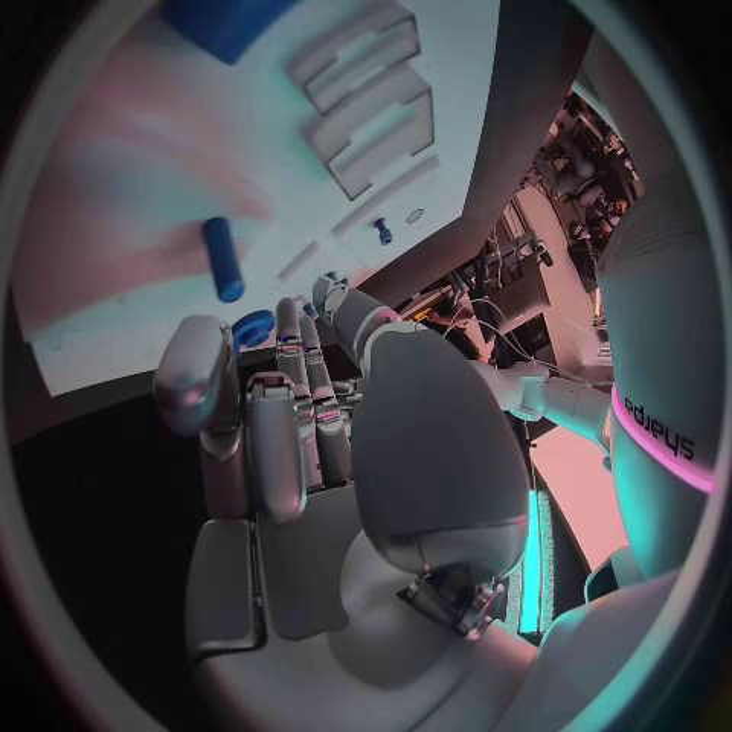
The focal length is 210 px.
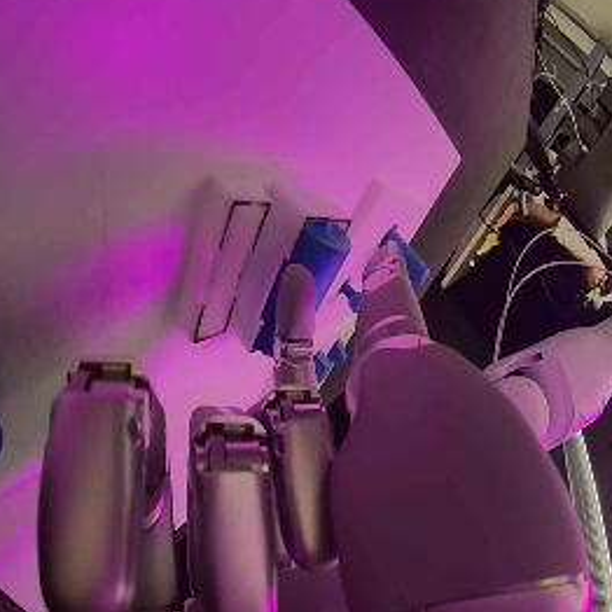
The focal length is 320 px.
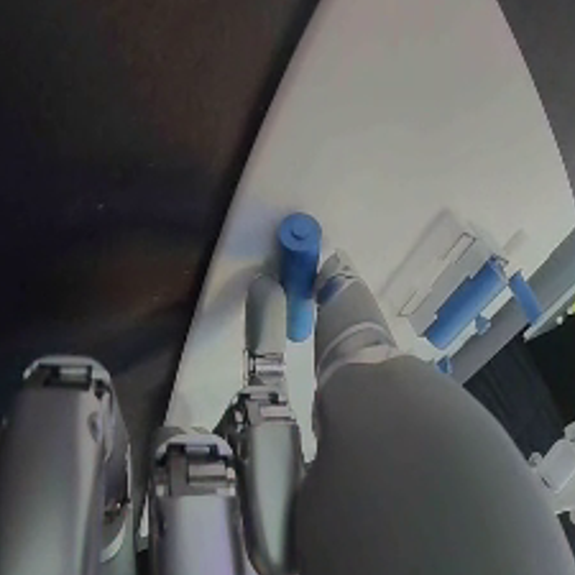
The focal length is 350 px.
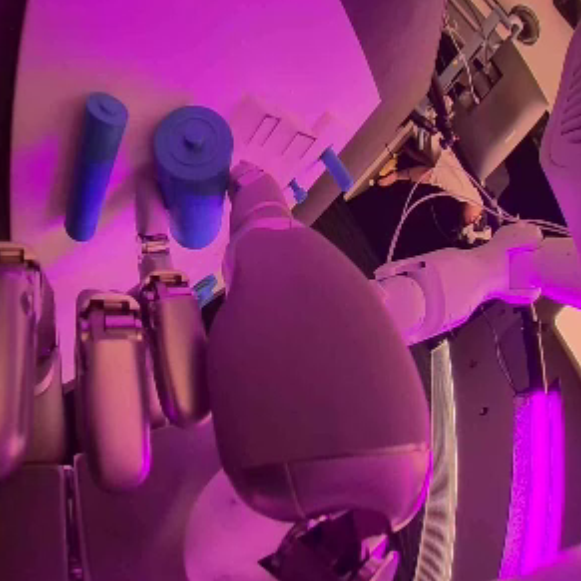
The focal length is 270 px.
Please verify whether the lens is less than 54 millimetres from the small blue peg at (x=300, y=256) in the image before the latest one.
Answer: no
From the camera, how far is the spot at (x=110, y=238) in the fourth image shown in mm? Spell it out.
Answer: one hundred twenty-three millimetres
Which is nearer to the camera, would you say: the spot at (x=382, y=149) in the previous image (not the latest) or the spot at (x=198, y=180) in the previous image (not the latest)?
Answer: the spot at (x=198, y=180) in the previous image (not the latest)
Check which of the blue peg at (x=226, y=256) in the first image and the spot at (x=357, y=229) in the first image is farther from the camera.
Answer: the spot at (x=357, y=229) in the first image
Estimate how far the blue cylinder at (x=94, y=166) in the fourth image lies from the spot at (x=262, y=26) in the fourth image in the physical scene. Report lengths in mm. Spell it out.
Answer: eighty-six millimetres
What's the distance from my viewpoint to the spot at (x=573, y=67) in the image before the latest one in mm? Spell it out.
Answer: one hundred twenty-eight millimetres
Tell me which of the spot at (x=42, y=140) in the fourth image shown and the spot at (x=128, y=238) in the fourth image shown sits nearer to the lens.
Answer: the spot at (x=42, y=140) in the fourth image shown
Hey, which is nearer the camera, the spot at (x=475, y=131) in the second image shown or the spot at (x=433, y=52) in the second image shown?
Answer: the spot at (x=433, y=52) in the second image shown
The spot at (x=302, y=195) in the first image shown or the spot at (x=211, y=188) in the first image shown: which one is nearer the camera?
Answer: the spot at (x=211, y=188) in the first image shown
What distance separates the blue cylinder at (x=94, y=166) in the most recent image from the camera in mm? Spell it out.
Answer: sixty-four millimetres
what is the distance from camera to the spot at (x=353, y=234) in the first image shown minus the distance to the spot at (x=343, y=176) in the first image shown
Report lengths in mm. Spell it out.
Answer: eighty-eight millimetres
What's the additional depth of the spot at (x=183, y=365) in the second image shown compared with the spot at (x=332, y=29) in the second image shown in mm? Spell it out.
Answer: fifty-four millimetres
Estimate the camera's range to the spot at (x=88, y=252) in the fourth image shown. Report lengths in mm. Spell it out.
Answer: one hundred fifteen millimetres
